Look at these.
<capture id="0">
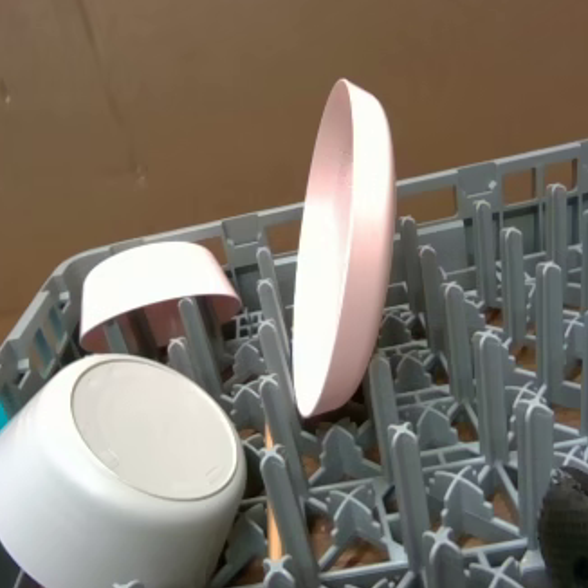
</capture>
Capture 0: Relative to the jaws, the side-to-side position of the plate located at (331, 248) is 4.5 centimetres right.
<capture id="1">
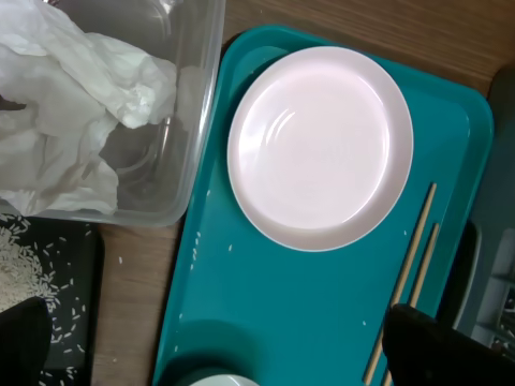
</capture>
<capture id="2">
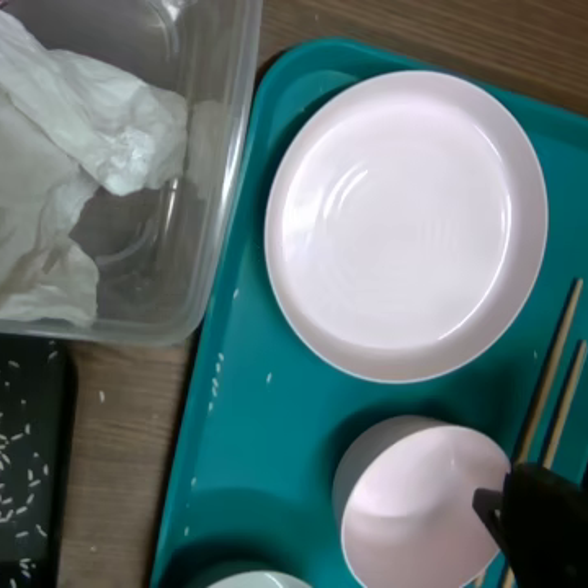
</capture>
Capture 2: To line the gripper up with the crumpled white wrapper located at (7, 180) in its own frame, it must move 1.6 centimetres up.
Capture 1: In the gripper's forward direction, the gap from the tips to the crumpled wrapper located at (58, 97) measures 16.7 centimetres.
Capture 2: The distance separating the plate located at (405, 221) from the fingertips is 26.9 centimetres.
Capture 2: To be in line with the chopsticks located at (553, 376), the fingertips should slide 21.5 centimetres right.
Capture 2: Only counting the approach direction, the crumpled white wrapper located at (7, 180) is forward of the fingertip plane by 15.7 centimetres.
